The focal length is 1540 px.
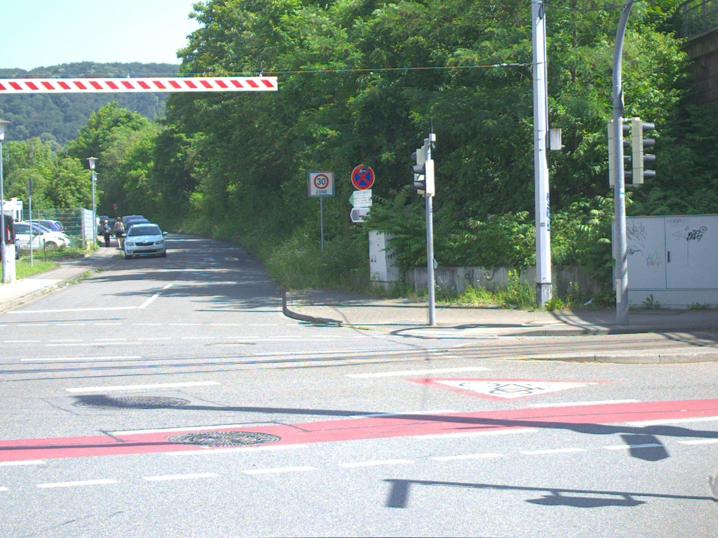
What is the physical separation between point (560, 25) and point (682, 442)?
794 inches

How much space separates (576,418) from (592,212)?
1873 cm

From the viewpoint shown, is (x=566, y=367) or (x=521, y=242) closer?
(x=566, y=367)

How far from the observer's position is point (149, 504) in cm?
920

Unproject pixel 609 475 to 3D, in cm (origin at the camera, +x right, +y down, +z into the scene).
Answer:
(169, 139, 1035)

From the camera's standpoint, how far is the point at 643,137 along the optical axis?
3159 centimetres

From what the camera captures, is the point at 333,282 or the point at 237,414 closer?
the point at 237,414

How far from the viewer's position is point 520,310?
29.3 m

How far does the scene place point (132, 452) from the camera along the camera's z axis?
1121 cm

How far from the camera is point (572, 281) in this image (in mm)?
30419

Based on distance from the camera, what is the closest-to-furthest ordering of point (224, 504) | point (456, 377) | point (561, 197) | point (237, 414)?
point (224, 504) → point (237, 414) → point (456, 377) → point (561, 197)

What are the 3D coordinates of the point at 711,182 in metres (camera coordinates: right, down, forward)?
(7.32, -1.79, 31.92)

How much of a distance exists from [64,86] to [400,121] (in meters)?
10.2

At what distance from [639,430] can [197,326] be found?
52.2 ft

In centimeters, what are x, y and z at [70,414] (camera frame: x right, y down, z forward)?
(-251, 126, 1341)

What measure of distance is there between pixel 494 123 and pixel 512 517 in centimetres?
2298

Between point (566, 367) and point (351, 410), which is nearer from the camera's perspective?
point (351, 410)

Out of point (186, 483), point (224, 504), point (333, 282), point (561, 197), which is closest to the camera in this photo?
point (224, 504)

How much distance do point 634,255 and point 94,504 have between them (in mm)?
18017

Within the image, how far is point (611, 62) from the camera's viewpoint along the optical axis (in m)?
30.0

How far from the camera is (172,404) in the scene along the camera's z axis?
555 inches

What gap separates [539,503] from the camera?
928cm

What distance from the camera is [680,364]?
17506 mm
